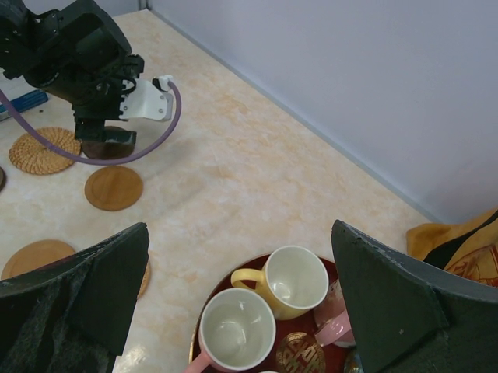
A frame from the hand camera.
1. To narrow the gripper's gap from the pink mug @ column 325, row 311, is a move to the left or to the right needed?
Right
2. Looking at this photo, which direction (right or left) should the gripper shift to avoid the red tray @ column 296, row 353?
Left
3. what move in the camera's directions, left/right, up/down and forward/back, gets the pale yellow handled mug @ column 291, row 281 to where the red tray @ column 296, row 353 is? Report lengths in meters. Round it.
Right 0.00 metres, down 0.09 metres and back 0.03 metres
